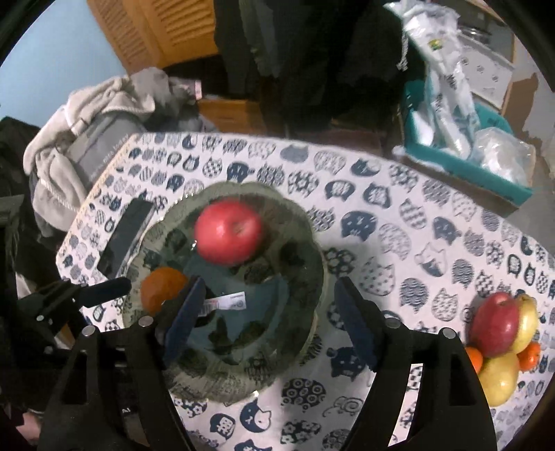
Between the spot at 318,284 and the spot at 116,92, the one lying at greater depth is the spot at 116,92.
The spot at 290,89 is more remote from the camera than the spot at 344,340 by 24 cm.
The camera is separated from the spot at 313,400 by 14 cm.
